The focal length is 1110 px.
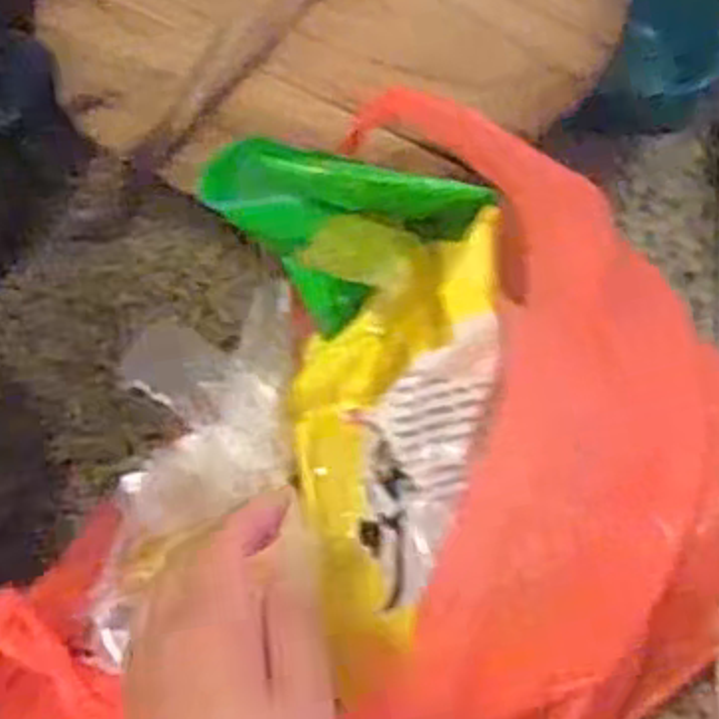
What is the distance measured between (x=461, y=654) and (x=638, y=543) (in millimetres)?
88

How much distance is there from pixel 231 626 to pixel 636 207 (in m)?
0.473

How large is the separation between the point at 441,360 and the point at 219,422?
11.0 cm

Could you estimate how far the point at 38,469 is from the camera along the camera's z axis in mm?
655

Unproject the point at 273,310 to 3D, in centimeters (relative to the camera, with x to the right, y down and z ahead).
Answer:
(-4.3, -2.5, 54.7)

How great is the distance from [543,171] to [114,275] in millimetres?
341

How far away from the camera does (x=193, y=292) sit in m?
0.708

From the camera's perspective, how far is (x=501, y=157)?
0.481m

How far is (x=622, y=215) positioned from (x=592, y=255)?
25.2 centimetres

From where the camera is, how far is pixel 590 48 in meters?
0.589

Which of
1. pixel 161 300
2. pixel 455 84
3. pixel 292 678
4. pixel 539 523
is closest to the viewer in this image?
pixel 292 678

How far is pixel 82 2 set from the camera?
64.0 cm

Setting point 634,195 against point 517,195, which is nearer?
point 517,195

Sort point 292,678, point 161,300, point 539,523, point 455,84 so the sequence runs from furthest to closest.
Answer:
point 161,300 > point 455,84 > point 539,523 > point 292,678

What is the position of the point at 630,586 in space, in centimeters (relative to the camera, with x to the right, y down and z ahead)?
(11.0, 9.2, 45.8)

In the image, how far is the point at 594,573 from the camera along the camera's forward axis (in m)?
0.449

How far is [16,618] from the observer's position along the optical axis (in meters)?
0.503

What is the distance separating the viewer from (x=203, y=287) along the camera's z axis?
71.1 centimetres

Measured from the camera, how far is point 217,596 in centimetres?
36.4

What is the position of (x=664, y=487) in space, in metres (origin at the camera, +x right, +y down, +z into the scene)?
(0.130, 0.054, 0.477)

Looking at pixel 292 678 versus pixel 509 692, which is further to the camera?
pixel 509 692

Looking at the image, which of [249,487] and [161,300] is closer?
[249,487]

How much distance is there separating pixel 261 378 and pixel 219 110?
16.3 centimetres
